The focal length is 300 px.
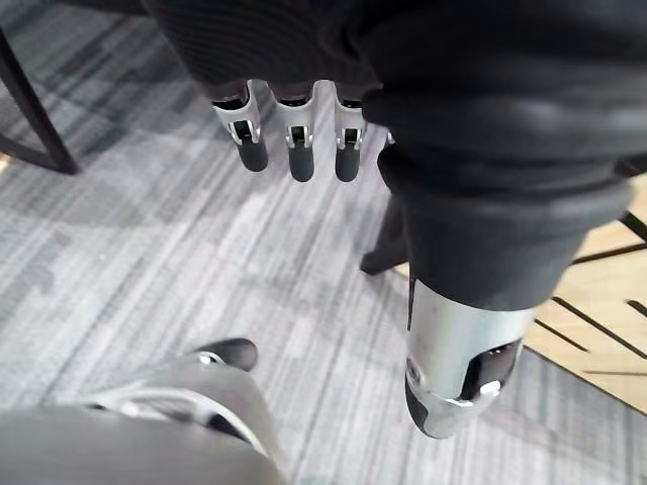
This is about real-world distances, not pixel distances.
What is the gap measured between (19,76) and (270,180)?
13.03 inches

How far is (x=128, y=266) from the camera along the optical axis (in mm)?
445

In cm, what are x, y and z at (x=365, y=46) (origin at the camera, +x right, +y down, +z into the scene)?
(0.7, -4.1, 6.1)

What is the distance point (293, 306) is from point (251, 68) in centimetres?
43.9

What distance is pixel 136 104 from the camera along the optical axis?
1.698ft

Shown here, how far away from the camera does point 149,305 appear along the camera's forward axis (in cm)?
43.8

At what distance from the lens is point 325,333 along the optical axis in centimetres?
50.6

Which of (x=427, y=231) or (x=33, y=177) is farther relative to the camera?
(x=33, y=177)

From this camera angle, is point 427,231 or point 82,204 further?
point 82,204

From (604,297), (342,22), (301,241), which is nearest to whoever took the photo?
(342,22)

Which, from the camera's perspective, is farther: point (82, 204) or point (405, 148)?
point (82, 204)

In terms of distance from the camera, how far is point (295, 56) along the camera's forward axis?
3.12 inches

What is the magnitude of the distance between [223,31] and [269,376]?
459mm

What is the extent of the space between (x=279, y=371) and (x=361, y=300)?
182 mm

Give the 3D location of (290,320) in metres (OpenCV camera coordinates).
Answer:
(-0.068, 0.111, 0.494)

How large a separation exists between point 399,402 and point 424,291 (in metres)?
0.511

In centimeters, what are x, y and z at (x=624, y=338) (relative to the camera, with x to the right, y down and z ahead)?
(43.5, 12.9, 45.4)

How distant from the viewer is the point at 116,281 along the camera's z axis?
1.427 feet

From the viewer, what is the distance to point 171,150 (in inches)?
20.20

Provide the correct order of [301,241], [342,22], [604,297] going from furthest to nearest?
1. [301,241]
2. [604,297]
3. [342,22]

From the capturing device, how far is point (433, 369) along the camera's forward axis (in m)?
0.085

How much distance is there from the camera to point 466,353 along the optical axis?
0.255ft

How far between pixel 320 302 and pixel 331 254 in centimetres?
9.1
